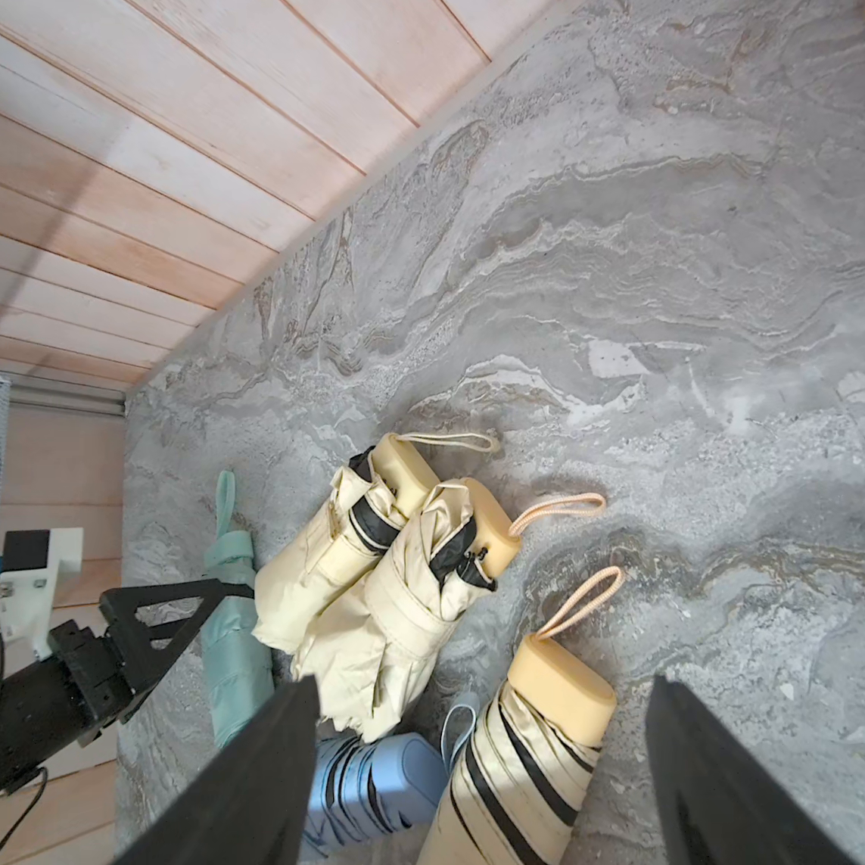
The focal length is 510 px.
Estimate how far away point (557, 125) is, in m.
0.33
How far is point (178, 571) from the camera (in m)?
0.57
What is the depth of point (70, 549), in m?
0.38
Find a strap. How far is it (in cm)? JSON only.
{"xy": [558, 622], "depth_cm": 28.3}
